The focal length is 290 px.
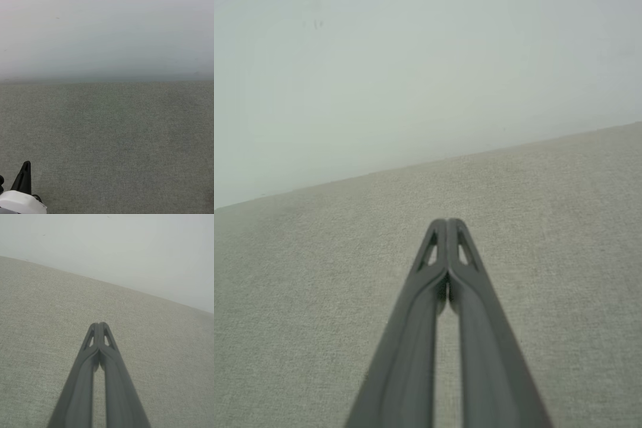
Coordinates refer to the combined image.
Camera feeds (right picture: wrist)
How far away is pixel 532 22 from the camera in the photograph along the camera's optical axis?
498mm

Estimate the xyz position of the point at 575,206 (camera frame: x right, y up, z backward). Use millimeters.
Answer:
(155, 8, -298)

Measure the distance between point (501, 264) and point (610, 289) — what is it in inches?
3.55

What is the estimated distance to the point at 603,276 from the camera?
0.228 m

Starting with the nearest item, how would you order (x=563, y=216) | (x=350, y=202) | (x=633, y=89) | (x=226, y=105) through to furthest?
(x=563, y=216)
(x=350, y=202)
(x=633, y=89)
(x=226, y=105)

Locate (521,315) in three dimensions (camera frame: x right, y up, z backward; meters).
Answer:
(0.073, -0.080, -0.225)

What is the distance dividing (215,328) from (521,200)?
1.195ft

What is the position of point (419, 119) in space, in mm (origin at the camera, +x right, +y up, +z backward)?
(-17, 206, -637)

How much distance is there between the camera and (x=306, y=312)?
0.970 ft

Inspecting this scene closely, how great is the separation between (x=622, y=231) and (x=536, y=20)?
430 mm

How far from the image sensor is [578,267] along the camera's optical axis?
0.242 m

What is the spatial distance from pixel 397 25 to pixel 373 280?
1.574 feet

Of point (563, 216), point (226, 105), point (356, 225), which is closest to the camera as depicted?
point (563, 216)

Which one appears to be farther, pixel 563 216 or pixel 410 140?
pixel 410 140

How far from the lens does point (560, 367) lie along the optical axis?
192 mm

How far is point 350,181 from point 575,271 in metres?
0.414

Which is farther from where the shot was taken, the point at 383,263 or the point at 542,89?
the point at 542,89

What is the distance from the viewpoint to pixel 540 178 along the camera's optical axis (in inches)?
14.13

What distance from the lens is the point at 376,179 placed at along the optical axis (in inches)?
19.96

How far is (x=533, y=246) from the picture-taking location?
0.892ft

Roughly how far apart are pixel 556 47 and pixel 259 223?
0.605 m

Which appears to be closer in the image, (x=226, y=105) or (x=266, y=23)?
(x=266, y=23)

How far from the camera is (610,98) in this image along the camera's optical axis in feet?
1.800
